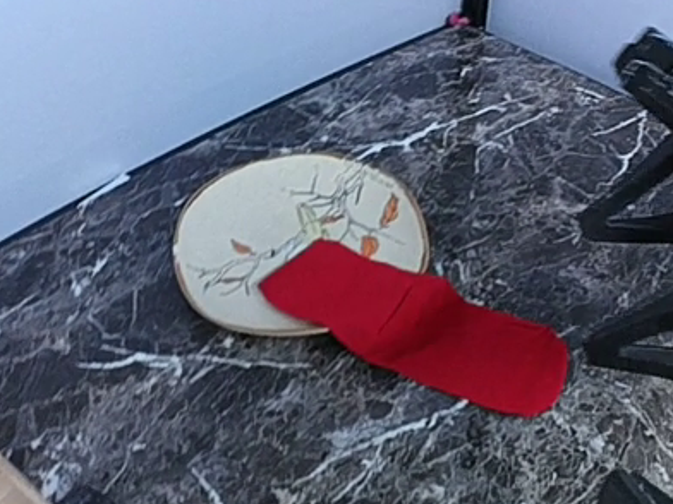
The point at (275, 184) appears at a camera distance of 20.1 inches.
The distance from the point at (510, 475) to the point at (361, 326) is 5.4 inches.
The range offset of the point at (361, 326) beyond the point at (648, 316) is 7.2 inches.
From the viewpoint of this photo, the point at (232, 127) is 23.9 inches away.
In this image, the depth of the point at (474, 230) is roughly 19.1 inches.
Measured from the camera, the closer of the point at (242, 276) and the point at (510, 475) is the point at (510, 475).
